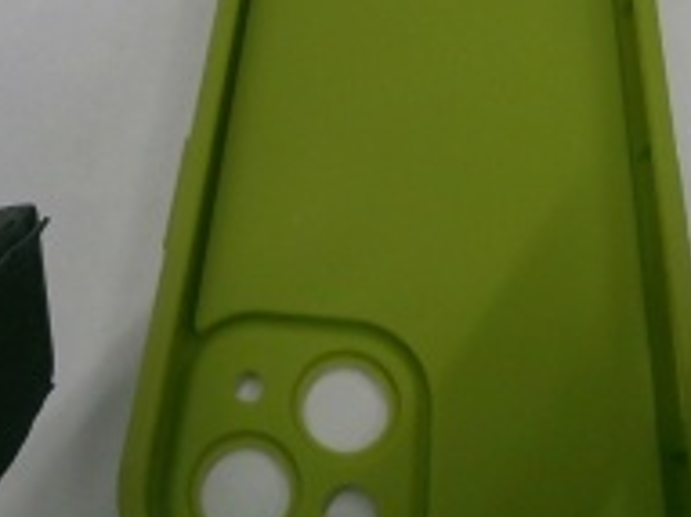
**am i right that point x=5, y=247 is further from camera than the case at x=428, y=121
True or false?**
false

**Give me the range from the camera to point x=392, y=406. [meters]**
0.118

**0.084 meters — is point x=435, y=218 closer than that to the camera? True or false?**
false

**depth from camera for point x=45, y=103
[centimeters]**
13.5

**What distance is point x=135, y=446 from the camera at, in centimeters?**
10.8

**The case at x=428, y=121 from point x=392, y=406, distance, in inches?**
2.0

